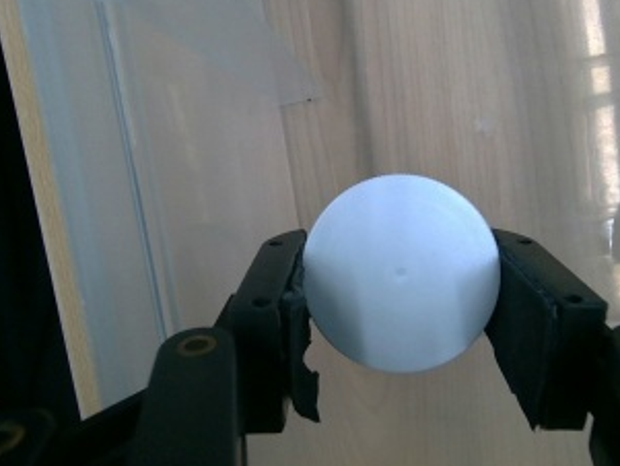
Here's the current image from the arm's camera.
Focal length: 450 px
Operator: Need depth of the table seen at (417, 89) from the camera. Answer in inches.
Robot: Approximately 5.8 inches
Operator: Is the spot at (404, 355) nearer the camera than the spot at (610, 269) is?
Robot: Yes
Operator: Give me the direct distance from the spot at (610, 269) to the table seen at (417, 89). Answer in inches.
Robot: Approximately 3.5 inches
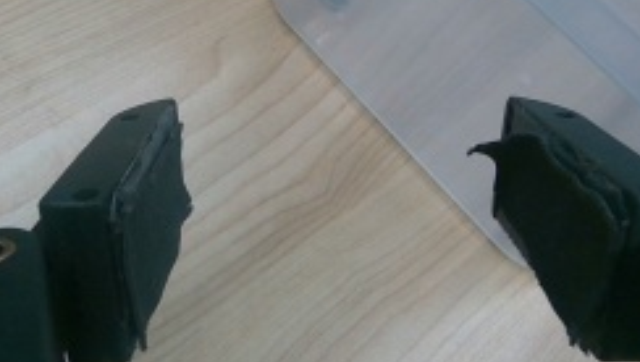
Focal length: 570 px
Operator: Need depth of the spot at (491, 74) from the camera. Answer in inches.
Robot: Approximately 6.8 inches
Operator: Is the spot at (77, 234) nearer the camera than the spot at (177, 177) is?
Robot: Yes
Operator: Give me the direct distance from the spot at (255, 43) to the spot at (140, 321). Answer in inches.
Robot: Approximately 6.6 inches
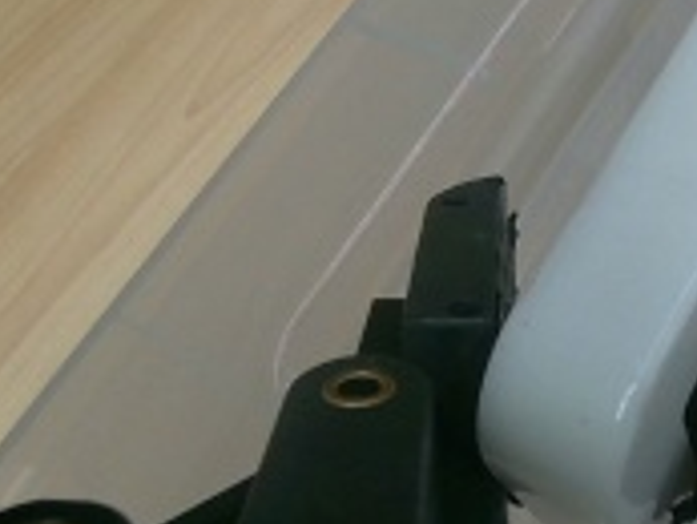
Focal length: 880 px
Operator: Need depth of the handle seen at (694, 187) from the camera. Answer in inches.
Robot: Approximately 3.4 inches
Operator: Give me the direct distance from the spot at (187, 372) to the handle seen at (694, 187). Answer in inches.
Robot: Approximately 10.3 inches
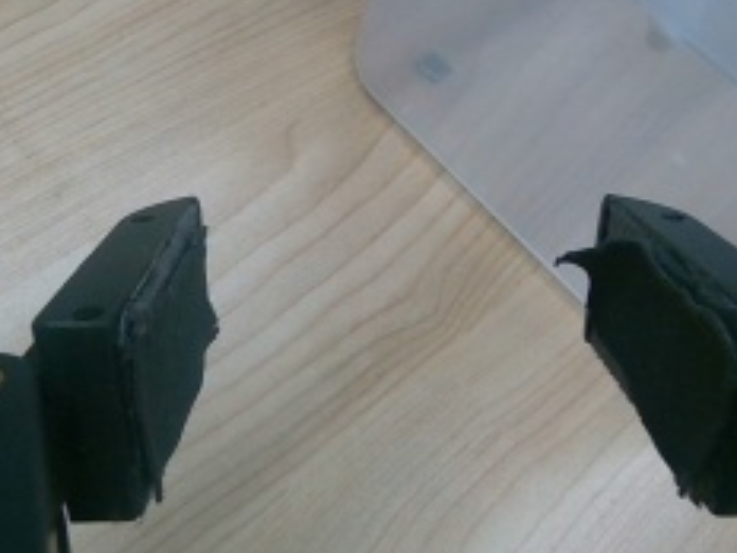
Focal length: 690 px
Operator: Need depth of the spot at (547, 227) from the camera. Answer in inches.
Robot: Approximately 8.0 inches
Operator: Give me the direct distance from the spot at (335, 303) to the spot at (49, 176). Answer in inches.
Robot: Approximately 3.5 inches
